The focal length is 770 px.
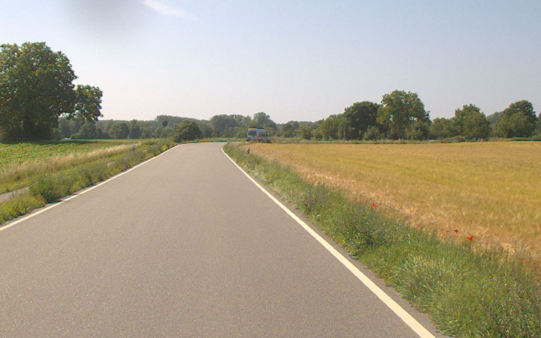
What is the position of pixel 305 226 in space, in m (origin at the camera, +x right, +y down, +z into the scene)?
(0.63, 0.97, 13.74)

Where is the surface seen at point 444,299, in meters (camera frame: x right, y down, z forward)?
(1.54, 1.11, 6.93)

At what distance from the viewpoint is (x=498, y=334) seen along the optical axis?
18.2 feet

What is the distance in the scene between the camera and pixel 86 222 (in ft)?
46.1

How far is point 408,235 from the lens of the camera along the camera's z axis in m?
9.82

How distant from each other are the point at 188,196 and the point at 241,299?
1299 cm

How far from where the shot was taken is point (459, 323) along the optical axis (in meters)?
6.43

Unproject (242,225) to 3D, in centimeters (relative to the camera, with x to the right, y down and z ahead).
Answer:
(-51, 96, 1363)

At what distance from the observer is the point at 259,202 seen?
19.0 metres

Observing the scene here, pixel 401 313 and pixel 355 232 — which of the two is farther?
pixel 355 232

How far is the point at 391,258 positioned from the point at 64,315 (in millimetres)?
3984

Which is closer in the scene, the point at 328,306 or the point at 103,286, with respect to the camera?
the point at 328,306

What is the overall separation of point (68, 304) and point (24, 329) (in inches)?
32.8

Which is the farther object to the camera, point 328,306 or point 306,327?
point 328,306

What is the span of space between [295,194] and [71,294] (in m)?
11.4

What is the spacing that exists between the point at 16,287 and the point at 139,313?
1787mm

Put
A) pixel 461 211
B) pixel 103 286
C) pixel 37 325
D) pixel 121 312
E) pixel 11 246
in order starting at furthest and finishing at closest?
pixel 461 211 > pixel 11 246 > pixel 103 286 > pixel 121 312 > pixel 37 325

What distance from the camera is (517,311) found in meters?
5.12

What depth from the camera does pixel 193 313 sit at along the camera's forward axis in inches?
268

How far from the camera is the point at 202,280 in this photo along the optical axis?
829cm

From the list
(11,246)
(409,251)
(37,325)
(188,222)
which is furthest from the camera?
(188,222)

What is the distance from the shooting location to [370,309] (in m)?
7.09

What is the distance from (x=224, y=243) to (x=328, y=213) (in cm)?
342
